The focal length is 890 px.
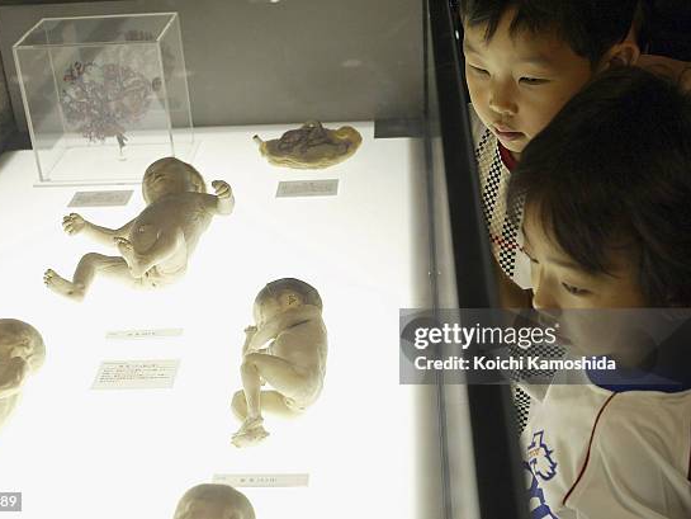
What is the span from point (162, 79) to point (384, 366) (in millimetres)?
927

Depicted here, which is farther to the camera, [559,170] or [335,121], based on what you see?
[335,121]

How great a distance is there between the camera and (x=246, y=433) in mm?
1241

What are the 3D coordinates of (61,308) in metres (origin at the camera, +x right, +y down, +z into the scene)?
(-0.51, 0.09, 1.59)

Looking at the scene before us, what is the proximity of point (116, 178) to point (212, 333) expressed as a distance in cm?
62

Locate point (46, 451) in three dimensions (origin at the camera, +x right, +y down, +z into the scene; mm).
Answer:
(-442, 283, 1303)

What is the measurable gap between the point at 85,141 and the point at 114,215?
330 millimetres

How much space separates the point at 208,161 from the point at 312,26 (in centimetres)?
40

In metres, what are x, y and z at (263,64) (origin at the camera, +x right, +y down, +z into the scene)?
(-0.19, -0.46, 2.08)

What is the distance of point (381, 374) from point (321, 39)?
959 millimetres

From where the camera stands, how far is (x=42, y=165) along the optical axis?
203 centimetres

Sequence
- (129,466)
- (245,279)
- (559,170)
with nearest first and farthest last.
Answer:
(559,170) → (129,466) → (245,279)

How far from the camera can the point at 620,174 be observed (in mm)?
646

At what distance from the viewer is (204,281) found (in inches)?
64.0

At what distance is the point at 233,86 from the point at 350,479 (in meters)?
1.17

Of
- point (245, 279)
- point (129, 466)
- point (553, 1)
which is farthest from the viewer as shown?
point (245, 279)

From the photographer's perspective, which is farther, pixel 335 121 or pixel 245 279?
pixel 335 121

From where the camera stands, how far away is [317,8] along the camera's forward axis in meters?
2.02

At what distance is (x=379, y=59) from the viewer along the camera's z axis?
2.08m

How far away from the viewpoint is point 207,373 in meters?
1.42

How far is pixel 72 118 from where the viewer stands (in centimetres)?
203

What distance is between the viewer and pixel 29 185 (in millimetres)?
1997

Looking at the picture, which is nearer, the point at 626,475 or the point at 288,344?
the point at 626,475
